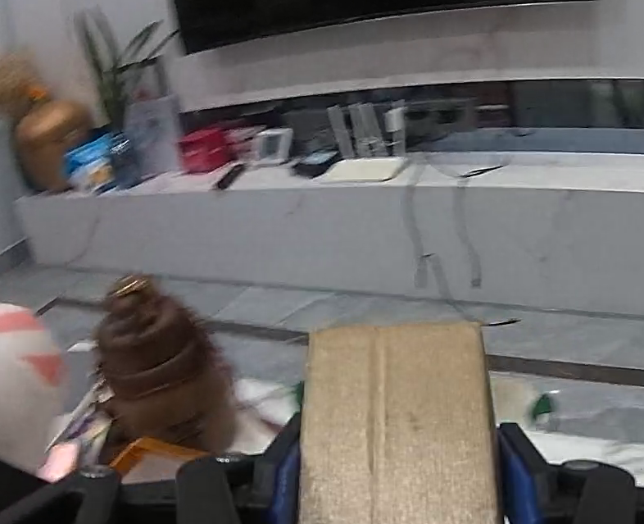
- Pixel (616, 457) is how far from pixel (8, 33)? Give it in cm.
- 279.5 cm
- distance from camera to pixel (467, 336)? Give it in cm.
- 13.2 cm
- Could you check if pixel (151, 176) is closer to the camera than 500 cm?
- yes
